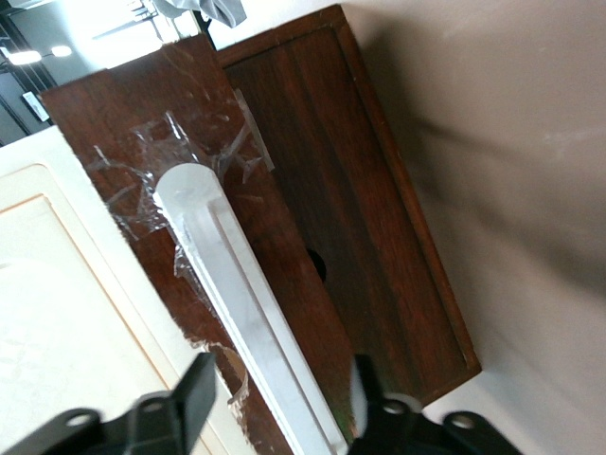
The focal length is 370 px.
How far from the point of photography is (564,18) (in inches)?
5.48

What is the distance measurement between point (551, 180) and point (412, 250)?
167 millimetres

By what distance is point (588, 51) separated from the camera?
0.136 meters

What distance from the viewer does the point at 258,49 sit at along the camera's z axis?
279 millimetres

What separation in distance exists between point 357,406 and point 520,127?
15.4cm

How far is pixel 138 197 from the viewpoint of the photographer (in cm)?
20.7

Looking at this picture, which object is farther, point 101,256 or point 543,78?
point 101,256

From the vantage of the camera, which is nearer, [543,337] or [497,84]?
[497,84]

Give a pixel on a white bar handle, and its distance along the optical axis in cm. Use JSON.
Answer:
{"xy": [237, 284], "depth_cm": 18.5}

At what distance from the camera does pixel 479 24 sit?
0.177 m

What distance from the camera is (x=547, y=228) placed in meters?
0.196

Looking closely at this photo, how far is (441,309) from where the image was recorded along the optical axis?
0.358m

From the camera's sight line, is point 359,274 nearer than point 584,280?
No

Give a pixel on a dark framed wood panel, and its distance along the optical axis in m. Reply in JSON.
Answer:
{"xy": [379, 218], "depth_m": 0.326}

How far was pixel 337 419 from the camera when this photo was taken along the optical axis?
0.263 meters

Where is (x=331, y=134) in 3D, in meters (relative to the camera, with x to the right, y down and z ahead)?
(0.022, -0.081, 0.303)

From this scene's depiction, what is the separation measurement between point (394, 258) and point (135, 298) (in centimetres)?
22.2

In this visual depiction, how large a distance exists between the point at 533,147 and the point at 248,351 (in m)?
0.177

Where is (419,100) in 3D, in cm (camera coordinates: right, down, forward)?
(7.9, -9.2, 25.5)
